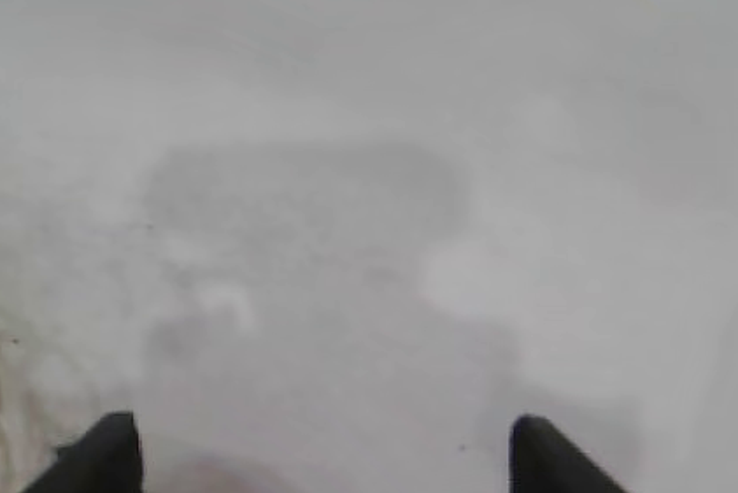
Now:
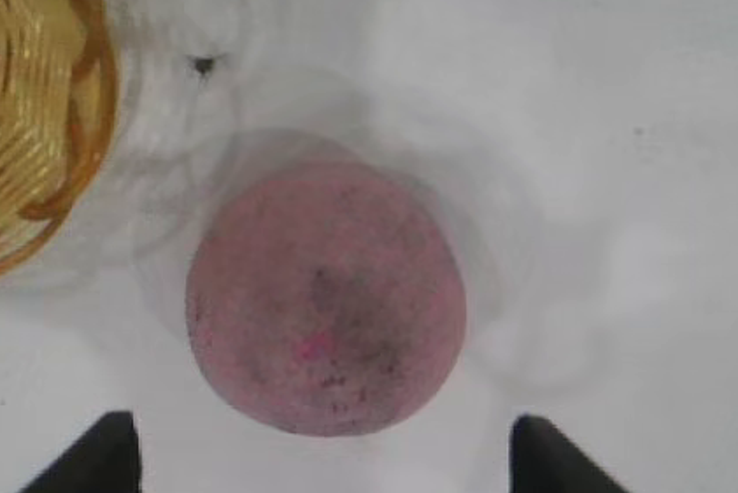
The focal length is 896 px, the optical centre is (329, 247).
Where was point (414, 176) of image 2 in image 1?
out of view
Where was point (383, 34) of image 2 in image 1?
[222, 393]
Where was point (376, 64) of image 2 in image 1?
[220, 420]
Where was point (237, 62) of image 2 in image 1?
hidden
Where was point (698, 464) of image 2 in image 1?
out of view
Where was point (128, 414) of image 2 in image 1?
on the gripper
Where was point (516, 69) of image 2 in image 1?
[345, 404]
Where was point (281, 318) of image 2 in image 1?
out of view
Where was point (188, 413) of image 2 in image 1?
out of view
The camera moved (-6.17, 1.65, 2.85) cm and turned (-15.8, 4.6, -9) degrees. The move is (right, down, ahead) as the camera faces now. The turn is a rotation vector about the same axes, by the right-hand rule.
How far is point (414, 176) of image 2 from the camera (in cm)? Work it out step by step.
Same point in image 1: out of view, so can't triangulate
Depth ≈ 22.3 cm
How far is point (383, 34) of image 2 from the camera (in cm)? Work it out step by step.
Same point in image 1: (222, 393)
Lens distortion: small
Corrected for the turn = (222, 393) rotated by (15.8, -4.6, 9) degrees = (146, 121)
Parallax in x = 146 − 383 = -237 px
Pixels from centre = 146 − 329 = -183 px
Depth = (focal length × move right − pixels from centre × move ahead) / parallax = (896 × (-6.17) − (-183) × 2.85) / (-237) = (-5528.32 − (-521.55)) / (-237) = -5006.77 / (-237) = 21.1 cm
